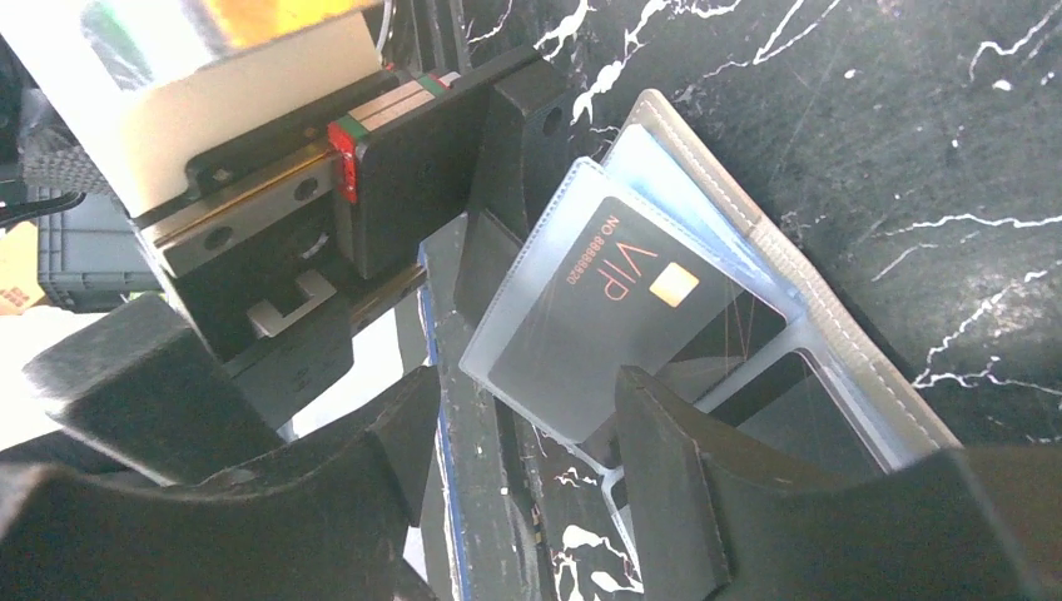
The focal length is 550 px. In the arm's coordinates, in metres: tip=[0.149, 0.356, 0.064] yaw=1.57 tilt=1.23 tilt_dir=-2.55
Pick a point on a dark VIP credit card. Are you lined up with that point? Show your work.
Dark VIP credit card: at (635, 293)
Where the gripper would land if lowered straight down: (525, 375)
Offset right in the picture ≈ 0.024 m
Offset up in the picture ≈ 0.022 m
Picture right, in the arm's axes = (cos(yaw), sin(yaw)) = (cos(1.57), sin(1.57)) = (0.001, 1.000)
Picture up, in the arm's axes = (-sin(yaw), cos(yaw)) = (-1.000, 0.001)
Move = offset right × picture right + offset up × picture up = 0.024 × (0.001, 1.000) + 0.022 × (-1.000, 0.001) = (-0.022, 0.024) m
New position = tip + move = (0.149, 0.356) + (-0.022, 0.024) = (0.127, 0.380) m
Distance to move = √((-0.022)² + 0.024²) = 0.033 m
Lined up (within 0.02 m)? 0.033 ≥ 0.02, so no
